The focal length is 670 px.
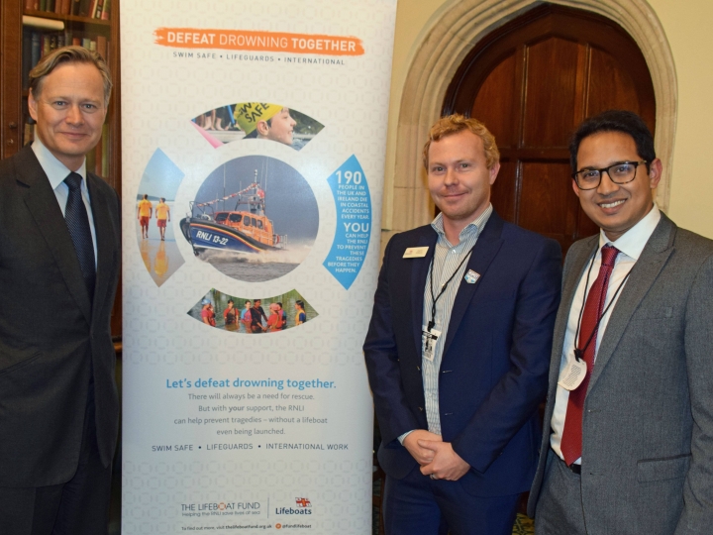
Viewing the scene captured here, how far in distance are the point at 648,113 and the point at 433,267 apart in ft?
5.25

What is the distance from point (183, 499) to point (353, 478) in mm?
552

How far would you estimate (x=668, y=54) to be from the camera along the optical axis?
8.61ft

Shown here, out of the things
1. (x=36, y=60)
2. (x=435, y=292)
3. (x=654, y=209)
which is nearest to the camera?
(x=654, y=209)

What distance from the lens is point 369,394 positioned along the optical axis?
2.23 m

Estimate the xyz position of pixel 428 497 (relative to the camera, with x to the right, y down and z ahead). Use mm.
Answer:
(199, 641, 1881)

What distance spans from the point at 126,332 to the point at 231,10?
1054 mm

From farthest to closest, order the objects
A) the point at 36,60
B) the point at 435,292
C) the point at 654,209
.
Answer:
the point at 36,60 → the point at 435,292 → the point at 654,209

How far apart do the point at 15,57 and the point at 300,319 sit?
195 cm

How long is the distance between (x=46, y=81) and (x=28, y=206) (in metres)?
0.35

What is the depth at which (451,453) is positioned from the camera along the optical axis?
1761 millimetres

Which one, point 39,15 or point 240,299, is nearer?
point 240,299

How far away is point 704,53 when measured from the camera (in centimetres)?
255

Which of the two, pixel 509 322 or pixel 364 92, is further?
pixel 364 92

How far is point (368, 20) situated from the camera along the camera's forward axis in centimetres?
211

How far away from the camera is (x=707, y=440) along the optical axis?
4.59ft

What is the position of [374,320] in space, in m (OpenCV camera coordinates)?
(0.06, 0.16, 2.05)

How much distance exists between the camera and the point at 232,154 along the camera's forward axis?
210 centimetres

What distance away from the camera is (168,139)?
2.08 m

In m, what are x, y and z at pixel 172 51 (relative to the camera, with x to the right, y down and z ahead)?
(-0.56, -0.66, 2.05)

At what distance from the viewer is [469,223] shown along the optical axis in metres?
1.90

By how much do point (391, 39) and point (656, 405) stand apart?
52.4 inches

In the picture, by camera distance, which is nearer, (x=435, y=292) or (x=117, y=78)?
(x=435, y=292)
